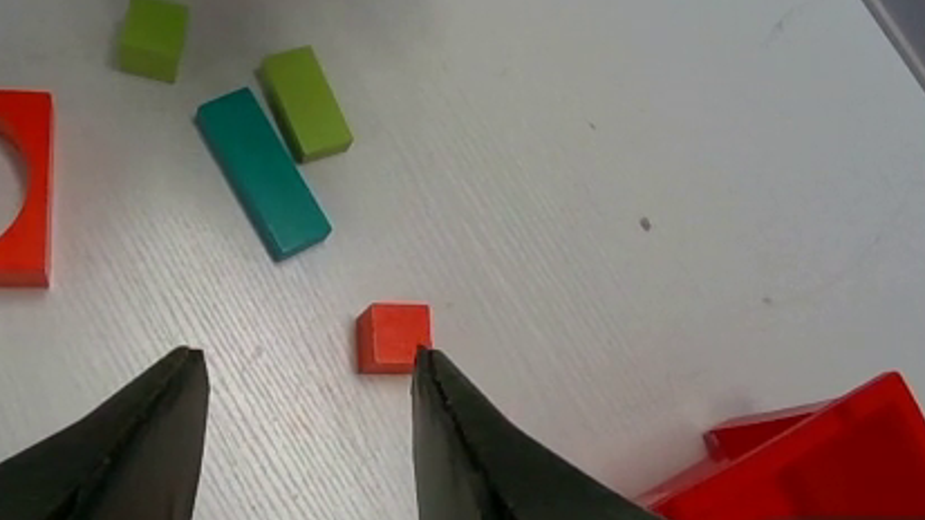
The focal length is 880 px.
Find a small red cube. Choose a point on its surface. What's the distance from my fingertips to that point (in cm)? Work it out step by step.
Where the fingertips would meet: at (308, 371), depth: about 14.9 cm
Small red cube: at (393, 332), depth: about 35.7 cm
Ahead = object depth - fingertip depth = 35.7 - 14.9 = 20.8 cm
Right of the fingertips: about 2.6 cm
Down from the fingertips: about 0.8 cm
Distance = sqrt(ahead^2 + right^2 + down^2) = sqrt(20.8^2 + 2.6^2 + 0.8^2) = 21.0 cm
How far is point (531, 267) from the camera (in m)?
0.410
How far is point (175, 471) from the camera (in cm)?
12.3
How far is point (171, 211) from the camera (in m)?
0.376
